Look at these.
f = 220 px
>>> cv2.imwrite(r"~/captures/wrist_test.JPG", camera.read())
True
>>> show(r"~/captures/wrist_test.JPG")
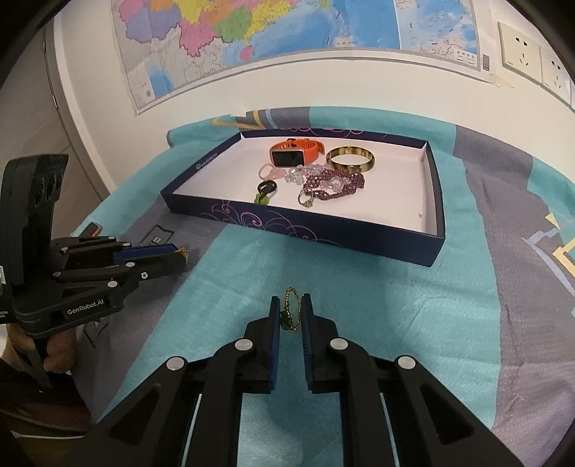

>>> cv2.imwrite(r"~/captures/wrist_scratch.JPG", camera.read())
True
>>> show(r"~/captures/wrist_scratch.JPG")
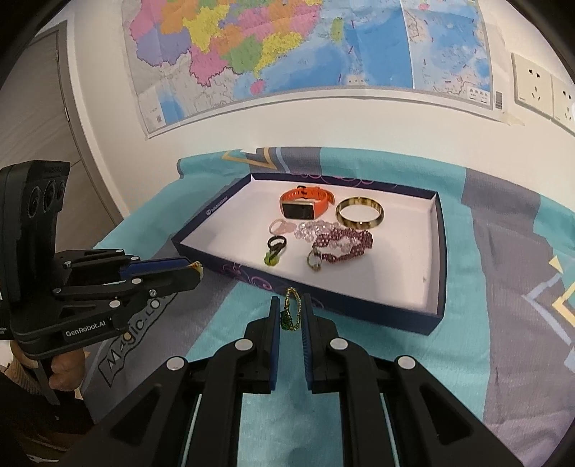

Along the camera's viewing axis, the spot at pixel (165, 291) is 13 cm out.
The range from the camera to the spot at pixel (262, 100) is 35 cm.
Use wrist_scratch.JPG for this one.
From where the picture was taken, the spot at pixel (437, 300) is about 14 cm away.
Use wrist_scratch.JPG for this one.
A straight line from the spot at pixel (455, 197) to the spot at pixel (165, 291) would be 40 cm long.
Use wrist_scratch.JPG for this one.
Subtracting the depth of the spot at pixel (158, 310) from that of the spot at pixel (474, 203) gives 5 cm.
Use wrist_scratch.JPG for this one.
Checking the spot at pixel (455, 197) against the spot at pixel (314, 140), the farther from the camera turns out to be the spot at pixel (314, 140).
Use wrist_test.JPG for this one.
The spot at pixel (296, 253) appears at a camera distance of 17 cm.
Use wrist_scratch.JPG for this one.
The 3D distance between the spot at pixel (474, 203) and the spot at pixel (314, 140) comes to 30 cm.
